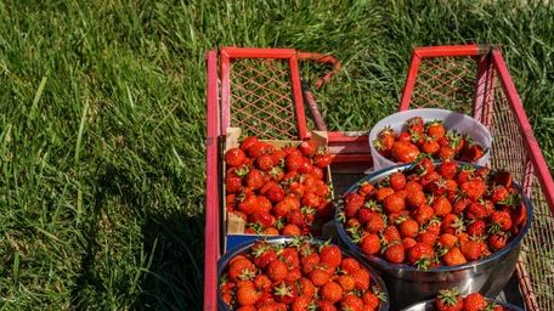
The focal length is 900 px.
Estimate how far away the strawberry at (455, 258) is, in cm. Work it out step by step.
Edge pixels: (443, 259), (466, 259)
Physical size ≈ 8.1 cm
Size in pixels = 466 - 443 = 23 px
Depth = focal length * physical size / size in pixels = 900 * 8.1 / 23 = 317.0 cm
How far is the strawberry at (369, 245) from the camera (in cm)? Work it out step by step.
Edge pixels: (370, 233), (370, 255)
Physical size ≈ 7.9 cm
Size in pixels = 255 - 233 = 22 px
Depth = focal length * physical size / size in pixels = 900 * 7.9 / 22 = 323.2 cm
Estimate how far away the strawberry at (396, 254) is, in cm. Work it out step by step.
Edge pixels: (383, 253), (405, 253)
Physical size ≈ 7.8 cm
Size in pixels = 405 - 383 = 22 px
Depth = focal length * physical size / size in pixels = 900 * 7.8 / 22 = 319.1 cm
